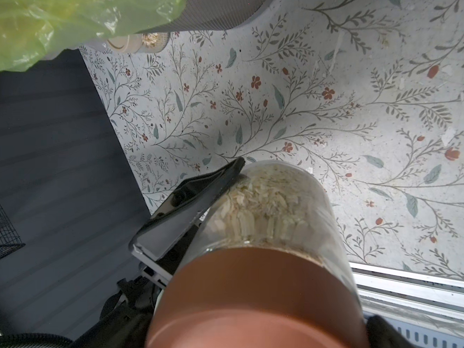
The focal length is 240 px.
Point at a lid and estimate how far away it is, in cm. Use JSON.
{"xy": [257, 333], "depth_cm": 7.1}
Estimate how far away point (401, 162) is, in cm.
27.4
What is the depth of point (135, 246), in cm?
15.0
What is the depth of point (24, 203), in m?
0.524
